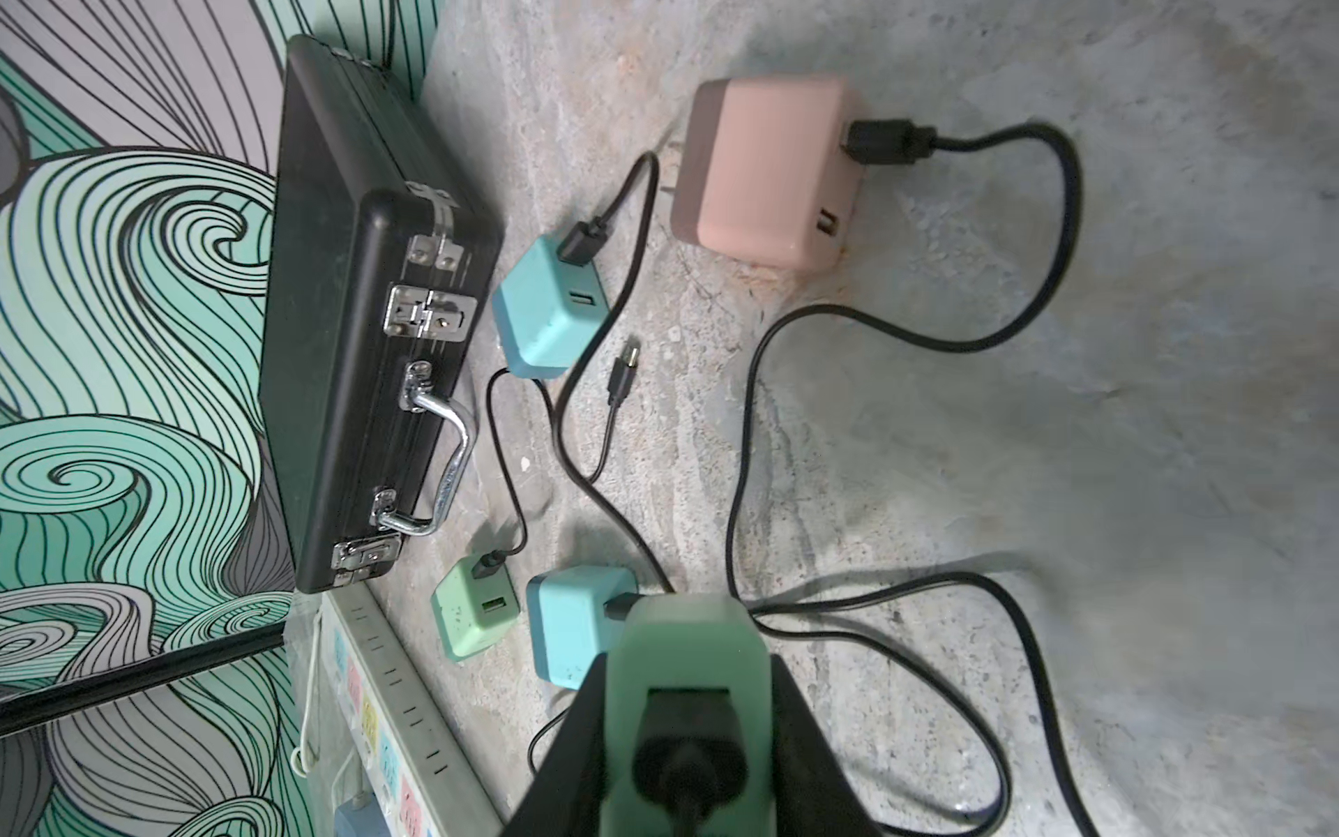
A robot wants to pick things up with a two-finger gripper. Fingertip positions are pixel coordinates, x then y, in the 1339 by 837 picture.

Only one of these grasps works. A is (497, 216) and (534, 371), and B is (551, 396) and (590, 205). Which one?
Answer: B

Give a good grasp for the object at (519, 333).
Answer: [[563, 230], [610, 356]]

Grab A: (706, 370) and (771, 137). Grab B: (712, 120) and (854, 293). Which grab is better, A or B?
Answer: B

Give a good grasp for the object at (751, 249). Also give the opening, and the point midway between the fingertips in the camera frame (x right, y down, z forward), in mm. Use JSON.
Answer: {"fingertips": [[743, 68], [882, 278]], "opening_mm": 79, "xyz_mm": [36, -67, 135]}

